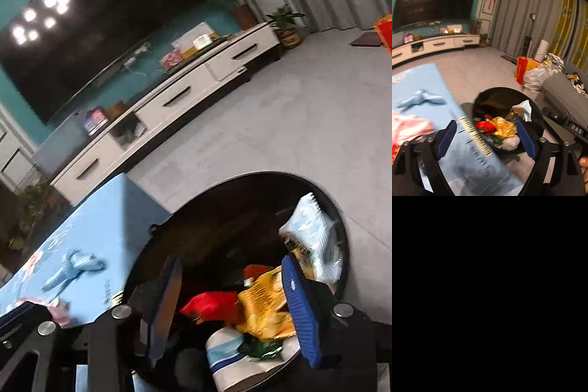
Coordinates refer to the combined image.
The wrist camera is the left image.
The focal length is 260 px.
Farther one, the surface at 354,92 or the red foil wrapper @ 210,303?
the surface at 354,92

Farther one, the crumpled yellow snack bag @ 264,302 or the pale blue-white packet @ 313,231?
the crumpled yellow snack bag

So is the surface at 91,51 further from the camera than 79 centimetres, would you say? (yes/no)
yes

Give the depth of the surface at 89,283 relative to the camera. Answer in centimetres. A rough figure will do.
~33 centimetres

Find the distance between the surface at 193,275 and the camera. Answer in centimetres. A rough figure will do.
~32 centimetres

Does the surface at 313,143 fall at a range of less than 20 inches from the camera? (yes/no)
no

